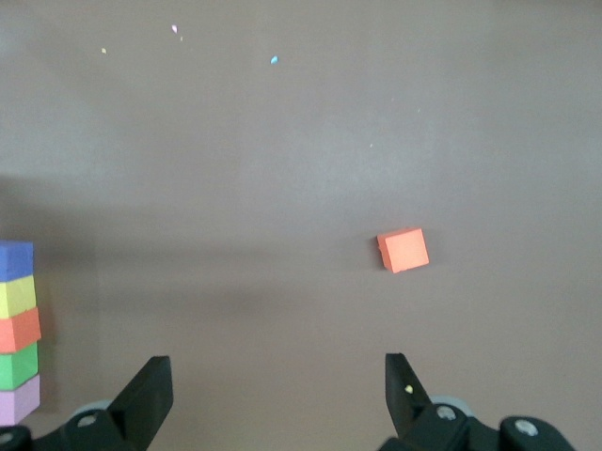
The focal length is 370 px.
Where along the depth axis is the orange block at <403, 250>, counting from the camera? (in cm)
It's 59.5 centimeters away.
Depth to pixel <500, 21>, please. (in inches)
Roughly 24.7 inches.
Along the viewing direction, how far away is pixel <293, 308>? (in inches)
It's roughly 26.0 inches from the lens.
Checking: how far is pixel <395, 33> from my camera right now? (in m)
0.625 meters or so.
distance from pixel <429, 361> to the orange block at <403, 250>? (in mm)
My estimate is 236 millimeters.
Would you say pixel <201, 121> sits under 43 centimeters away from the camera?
No.
